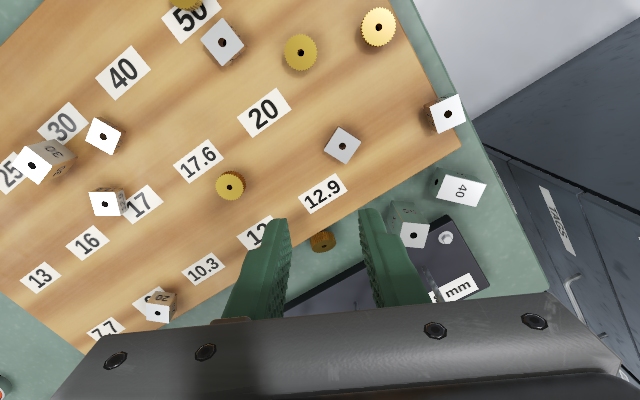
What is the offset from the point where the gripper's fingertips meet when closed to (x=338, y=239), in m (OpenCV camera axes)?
(0.018, 0.027, 0.169)

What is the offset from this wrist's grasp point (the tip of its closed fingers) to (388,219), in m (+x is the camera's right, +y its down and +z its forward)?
(0.068, 0.004, 0.154)

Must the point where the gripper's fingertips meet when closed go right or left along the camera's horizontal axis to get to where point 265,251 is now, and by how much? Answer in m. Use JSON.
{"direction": "left", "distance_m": 0.025}

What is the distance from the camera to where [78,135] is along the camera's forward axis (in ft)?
0.912

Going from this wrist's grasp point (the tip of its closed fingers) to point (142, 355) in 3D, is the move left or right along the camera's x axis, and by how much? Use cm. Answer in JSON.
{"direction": "left", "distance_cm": 4.2}

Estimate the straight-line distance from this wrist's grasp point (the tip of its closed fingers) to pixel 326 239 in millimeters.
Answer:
148

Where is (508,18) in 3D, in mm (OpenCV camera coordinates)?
(560, -540, 913)

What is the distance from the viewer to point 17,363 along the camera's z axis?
0.405m

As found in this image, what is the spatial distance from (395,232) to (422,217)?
2.8 centimetres

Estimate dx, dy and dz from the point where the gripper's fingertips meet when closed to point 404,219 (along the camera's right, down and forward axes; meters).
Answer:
(0.073, 0.001, 0.111)

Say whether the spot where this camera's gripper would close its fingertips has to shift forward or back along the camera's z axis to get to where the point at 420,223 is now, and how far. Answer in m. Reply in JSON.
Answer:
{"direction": "forward", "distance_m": 0.107}

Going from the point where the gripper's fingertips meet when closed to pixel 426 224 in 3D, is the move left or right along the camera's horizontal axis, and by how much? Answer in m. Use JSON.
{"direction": "right", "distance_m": 0.091}

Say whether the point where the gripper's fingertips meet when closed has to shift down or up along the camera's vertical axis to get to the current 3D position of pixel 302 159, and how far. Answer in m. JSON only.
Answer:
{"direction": "up", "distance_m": 0.054}

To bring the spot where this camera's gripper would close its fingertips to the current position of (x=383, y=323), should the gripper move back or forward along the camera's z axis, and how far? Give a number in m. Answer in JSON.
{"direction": "back", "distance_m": 0.094}

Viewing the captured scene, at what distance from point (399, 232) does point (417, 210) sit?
0.119 feet

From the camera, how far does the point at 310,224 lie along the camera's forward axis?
1.024 feet

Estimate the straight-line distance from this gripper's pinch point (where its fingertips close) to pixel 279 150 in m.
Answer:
0.140

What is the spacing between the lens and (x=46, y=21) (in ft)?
0.799

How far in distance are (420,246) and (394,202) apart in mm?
53

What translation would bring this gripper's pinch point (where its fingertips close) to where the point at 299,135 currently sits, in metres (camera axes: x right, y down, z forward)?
(-0.021, -0.074, 0.115)
